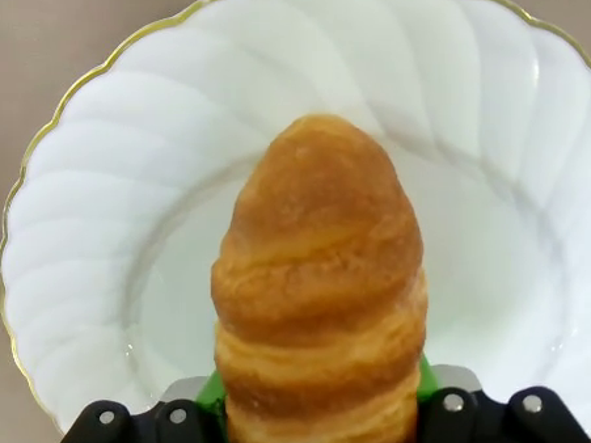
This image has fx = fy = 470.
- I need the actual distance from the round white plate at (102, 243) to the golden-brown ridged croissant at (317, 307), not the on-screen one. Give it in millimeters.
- They're about 65 mm apart.
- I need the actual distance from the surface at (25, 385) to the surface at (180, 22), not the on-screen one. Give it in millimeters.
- They're about 152 mm apart.
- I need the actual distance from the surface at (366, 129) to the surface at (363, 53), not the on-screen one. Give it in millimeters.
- They're about 18 mm apart.
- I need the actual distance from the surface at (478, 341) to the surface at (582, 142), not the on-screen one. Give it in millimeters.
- They're about 69 mm apart.
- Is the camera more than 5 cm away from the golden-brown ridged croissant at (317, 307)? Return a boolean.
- true
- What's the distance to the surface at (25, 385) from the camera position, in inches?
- The camera is 6.3 in from the surface at (25, 385).
